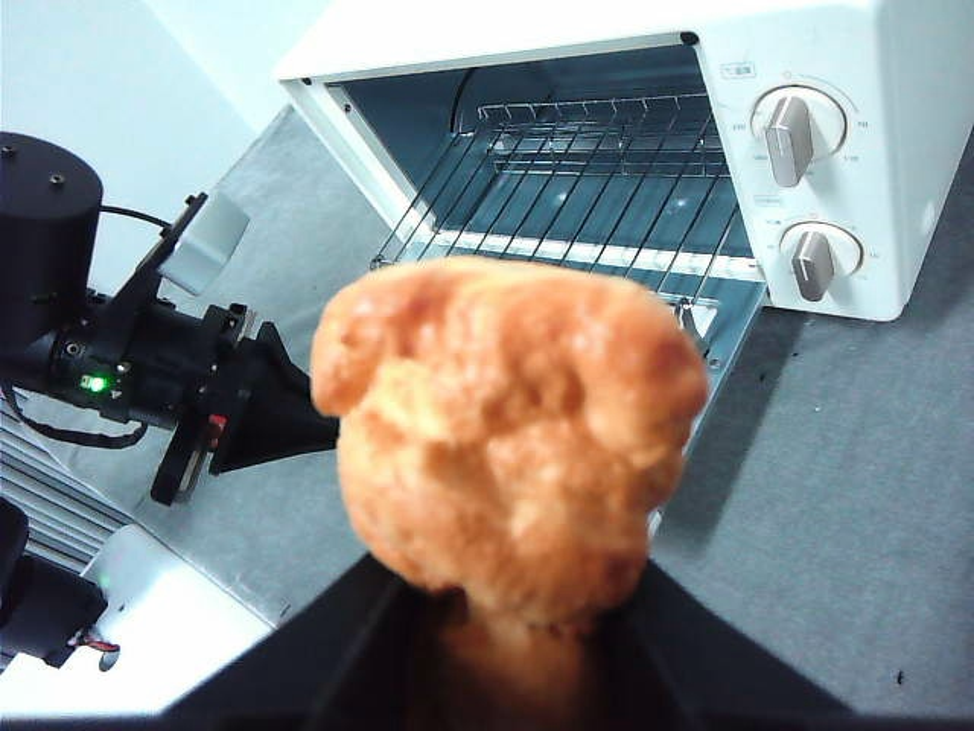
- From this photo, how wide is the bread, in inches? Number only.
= 1.7
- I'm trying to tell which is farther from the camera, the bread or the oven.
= oven
